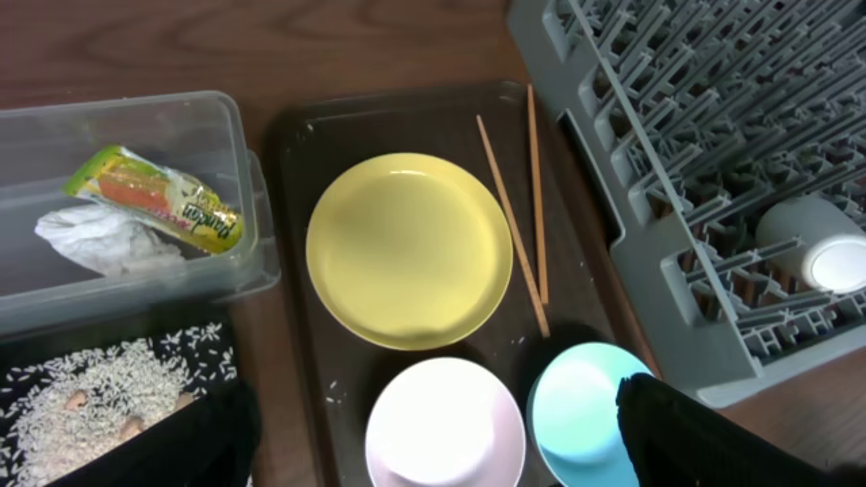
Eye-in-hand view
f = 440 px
### How big is the gap between the gripper tips and the pale yellow plate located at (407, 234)? I need it in centimetres. Round it. Return JSON.
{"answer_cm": 32}

### distance from fingertips to the green-and-orange snack wrapper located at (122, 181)? I need it in centimetres. Round it. Return JSON.
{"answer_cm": 36}

